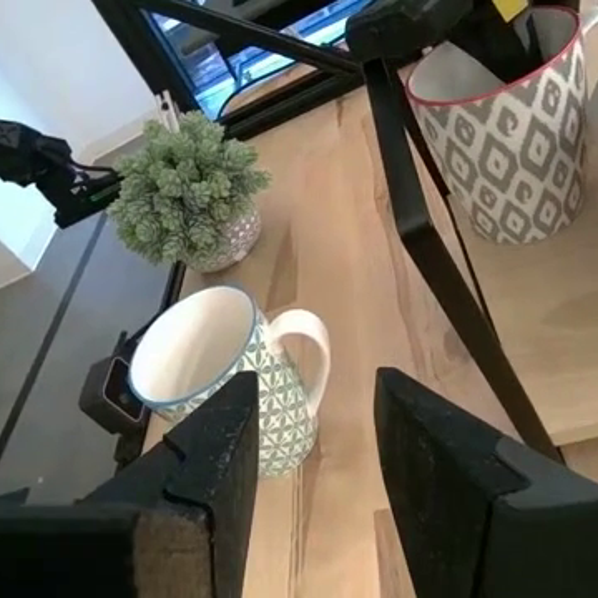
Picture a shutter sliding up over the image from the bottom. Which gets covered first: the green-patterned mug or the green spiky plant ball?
the green-patterned mug
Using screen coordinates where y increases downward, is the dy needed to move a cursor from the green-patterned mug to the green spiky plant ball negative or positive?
negative
